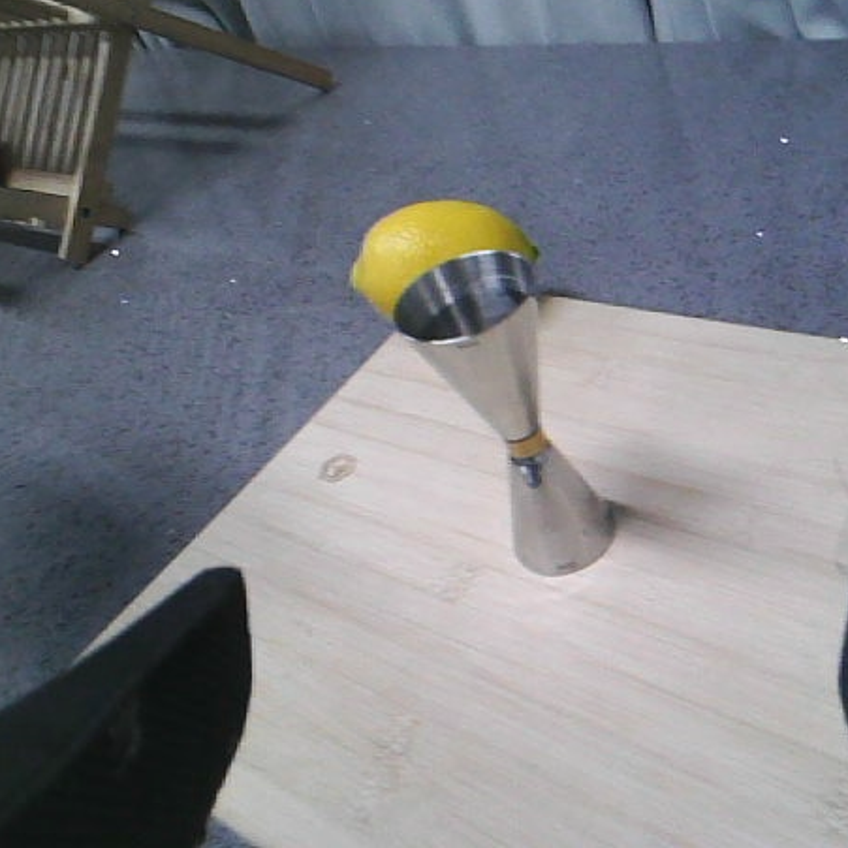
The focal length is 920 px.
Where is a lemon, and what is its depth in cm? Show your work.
Pixel: (416, 237)
Opposite edges: (349, 280), (507, 218)
Apparent size = √((507 − 349)² + (280 − 218)²) = 170 px
Actual size ≈ 8.3 cm
Depth = focal length × actual size ÷ apparent size = 920 × 8.3 ÷ 170 = 44.9 cm
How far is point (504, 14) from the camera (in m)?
0.806
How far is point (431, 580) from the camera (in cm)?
35.4
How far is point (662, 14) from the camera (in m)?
0.719
